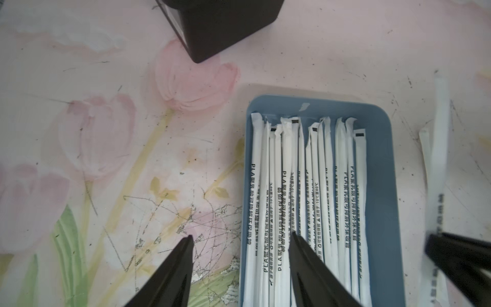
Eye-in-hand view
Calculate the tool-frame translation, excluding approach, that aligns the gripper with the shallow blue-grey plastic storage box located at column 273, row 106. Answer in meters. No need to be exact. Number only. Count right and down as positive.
(0.04, -0.04)

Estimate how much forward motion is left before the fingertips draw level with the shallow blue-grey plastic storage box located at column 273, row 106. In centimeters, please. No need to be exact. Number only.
16

